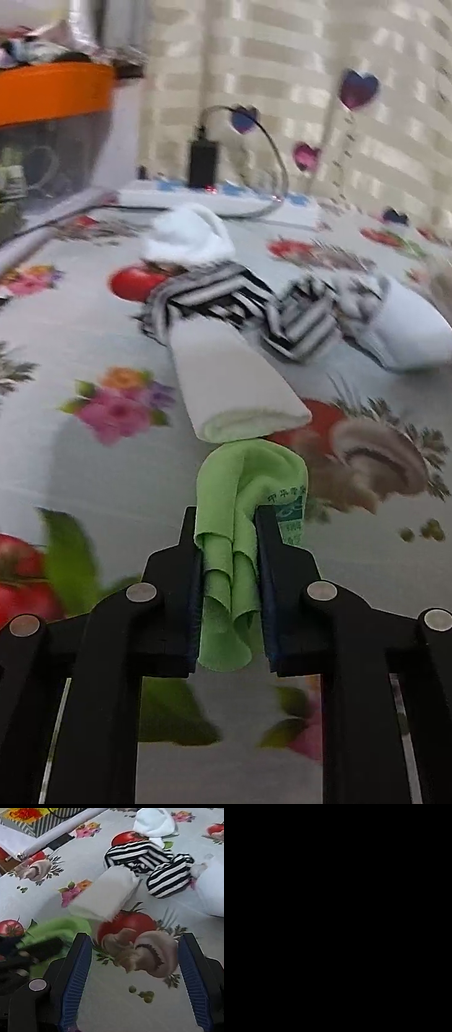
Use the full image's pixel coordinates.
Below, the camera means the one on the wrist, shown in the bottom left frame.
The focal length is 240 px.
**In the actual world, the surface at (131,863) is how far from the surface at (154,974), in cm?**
Approximately 14.9 cm

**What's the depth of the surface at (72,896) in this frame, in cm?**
Approximately 31.3 cm

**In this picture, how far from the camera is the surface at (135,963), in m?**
Approximately 0.231 m

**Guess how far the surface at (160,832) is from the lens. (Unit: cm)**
Approximately 34.4 cm

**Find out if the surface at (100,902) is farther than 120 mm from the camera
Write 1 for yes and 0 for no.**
1

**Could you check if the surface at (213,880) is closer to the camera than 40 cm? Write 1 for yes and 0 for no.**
1

